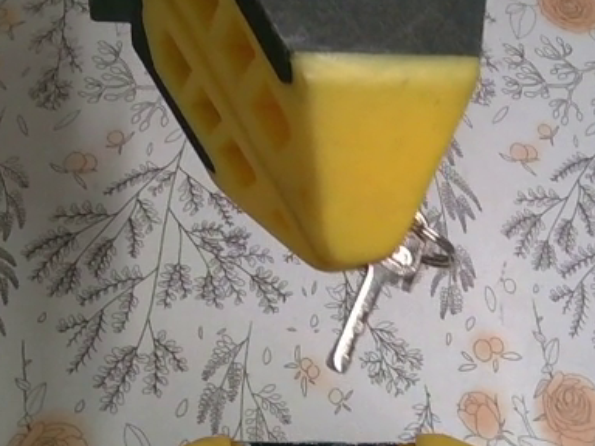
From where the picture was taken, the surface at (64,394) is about 0.220m away.
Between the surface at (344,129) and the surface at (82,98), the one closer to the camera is the surface at (344,129).
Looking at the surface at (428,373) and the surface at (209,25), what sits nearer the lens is the surface at (209,25).
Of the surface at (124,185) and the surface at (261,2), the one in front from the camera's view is the surface at (261,2).
